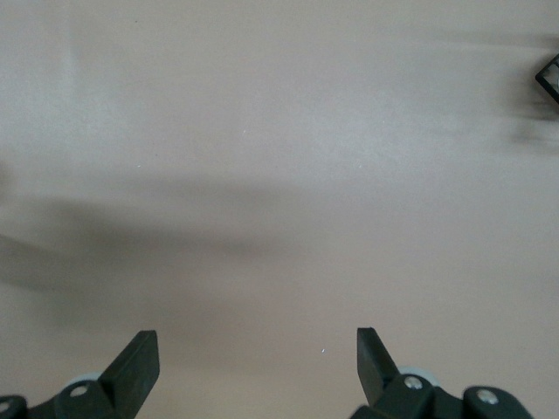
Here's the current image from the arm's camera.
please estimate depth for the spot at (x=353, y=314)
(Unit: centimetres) 57.2
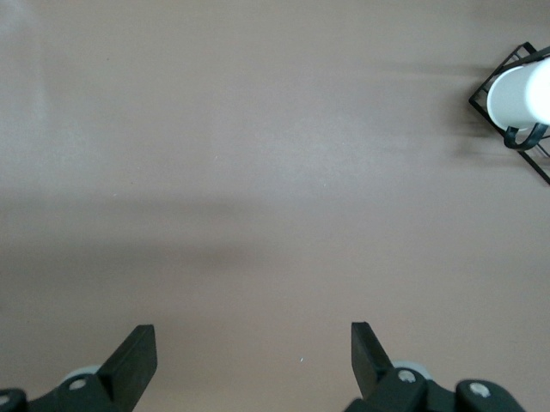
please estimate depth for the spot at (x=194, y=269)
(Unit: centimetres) 58.5
